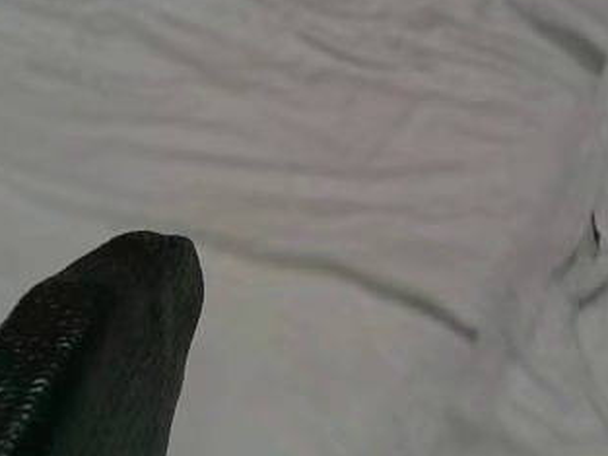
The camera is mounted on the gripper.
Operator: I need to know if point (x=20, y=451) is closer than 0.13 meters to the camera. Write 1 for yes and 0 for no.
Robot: 1
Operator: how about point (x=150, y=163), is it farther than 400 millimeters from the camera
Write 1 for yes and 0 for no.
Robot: 1
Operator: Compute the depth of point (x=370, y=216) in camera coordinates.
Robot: It's 45.0 centimeters away.
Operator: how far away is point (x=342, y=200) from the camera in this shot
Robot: The depth is 46.1 centimeters.
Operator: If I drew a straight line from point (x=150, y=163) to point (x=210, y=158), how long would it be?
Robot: Straight line: 3.6 centimeters.
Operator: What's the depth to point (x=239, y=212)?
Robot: Around 45.7 centimeters.
